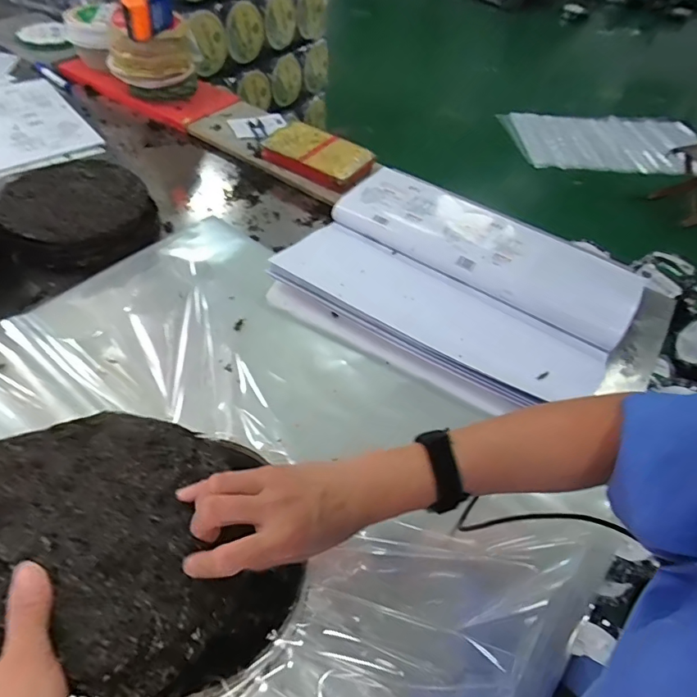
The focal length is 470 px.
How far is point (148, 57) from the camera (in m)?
0.912
